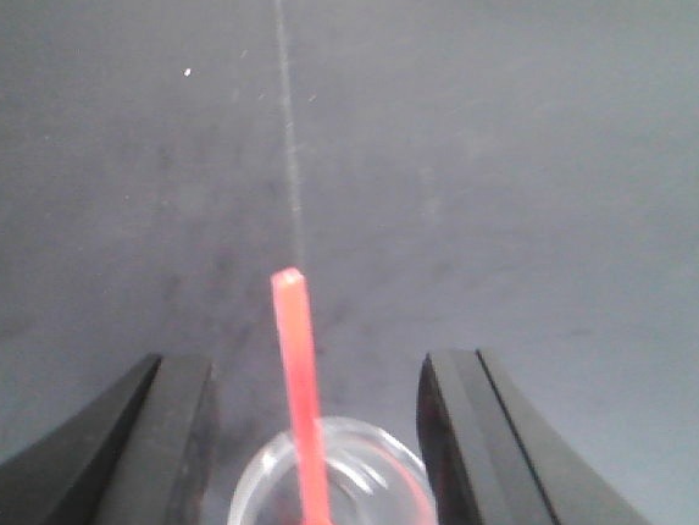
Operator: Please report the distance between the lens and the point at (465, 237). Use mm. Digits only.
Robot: 294
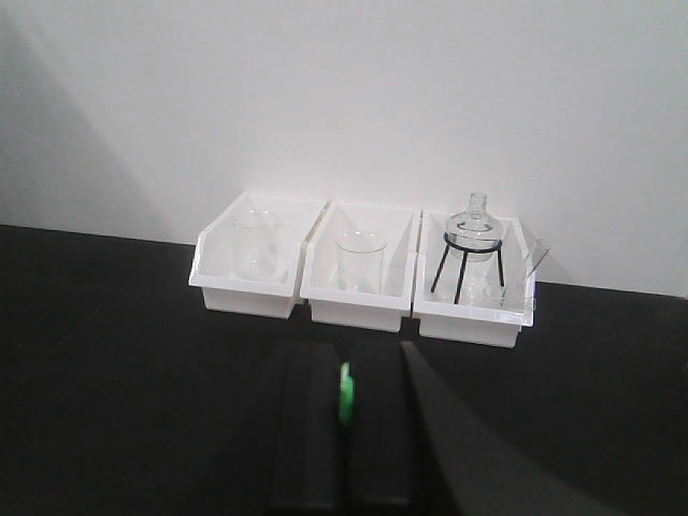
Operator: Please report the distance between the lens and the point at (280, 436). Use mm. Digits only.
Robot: 84
